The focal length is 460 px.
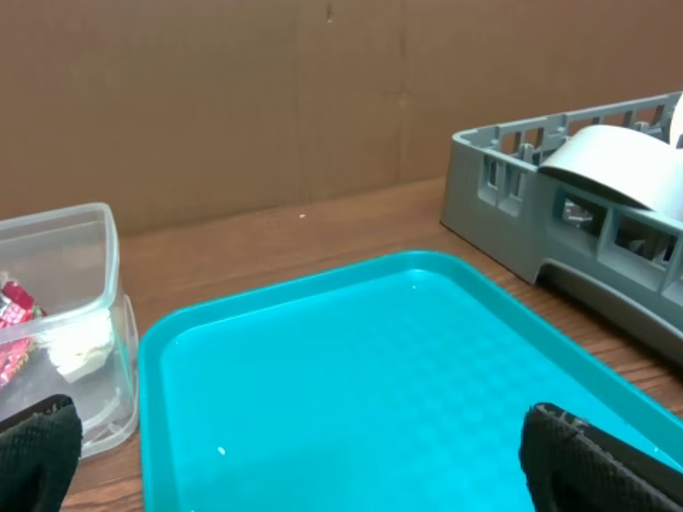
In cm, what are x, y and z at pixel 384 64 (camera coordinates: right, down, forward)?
(5.4, -24.5, 59.7)

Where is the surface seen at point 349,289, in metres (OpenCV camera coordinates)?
(0.006, 0.032, 0.444)

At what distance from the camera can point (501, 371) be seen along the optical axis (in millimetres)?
346

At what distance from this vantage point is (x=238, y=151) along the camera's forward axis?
22.95 inches

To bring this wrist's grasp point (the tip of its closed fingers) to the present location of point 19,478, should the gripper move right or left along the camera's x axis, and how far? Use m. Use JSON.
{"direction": "left", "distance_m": 0.044}

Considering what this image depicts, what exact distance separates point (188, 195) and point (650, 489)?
58.5 centimetres

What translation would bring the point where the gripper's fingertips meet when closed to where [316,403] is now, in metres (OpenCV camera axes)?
(-0.009, 0.069, 0.227)

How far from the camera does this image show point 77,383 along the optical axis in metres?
0.269

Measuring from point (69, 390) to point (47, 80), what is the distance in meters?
0.379

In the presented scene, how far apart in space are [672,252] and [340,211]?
0.362 m

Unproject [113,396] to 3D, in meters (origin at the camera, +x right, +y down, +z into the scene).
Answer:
(-0.149, 0.092, 0.289)

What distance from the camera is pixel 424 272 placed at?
0.467 metres

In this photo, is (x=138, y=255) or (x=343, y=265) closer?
(x=343, y=265)

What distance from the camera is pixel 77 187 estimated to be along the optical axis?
1.763 feet

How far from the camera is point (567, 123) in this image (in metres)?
0.579

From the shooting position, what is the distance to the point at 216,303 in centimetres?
40.7

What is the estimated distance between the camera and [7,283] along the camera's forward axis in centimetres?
35.7

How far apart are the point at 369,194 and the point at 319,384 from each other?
37.4 centimetres

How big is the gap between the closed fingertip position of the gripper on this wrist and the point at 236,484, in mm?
208

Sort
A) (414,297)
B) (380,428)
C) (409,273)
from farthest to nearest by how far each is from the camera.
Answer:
(409,273), (414,297), (380,428)

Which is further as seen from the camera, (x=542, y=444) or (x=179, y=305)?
(x=179, y=305)

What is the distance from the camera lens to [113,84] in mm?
500

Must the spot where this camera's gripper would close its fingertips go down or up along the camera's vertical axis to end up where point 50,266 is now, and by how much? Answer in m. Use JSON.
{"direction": "up", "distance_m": 0.025}

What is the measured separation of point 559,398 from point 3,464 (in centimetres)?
33.0

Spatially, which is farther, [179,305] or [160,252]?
[160,252]

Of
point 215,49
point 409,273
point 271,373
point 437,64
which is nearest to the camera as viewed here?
point 271,373

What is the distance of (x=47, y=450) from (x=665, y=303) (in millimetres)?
376
